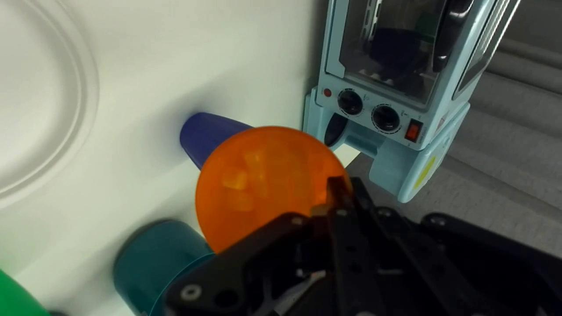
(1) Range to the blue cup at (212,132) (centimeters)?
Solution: Estimated at 32.8 centimeters.
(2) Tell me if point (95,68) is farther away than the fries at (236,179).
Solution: Yes.
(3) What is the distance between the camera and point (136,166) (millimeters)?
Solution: Close to 335 millimeters.
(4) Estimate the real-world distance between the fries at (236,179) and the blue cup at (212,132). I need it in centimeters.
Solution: Around 16.5 centimeters, point to point.
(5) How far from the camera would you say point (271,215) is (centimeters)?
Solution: Estimated at 17.2 centimeters.
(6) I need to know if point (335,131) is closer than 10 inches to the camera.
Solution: No.
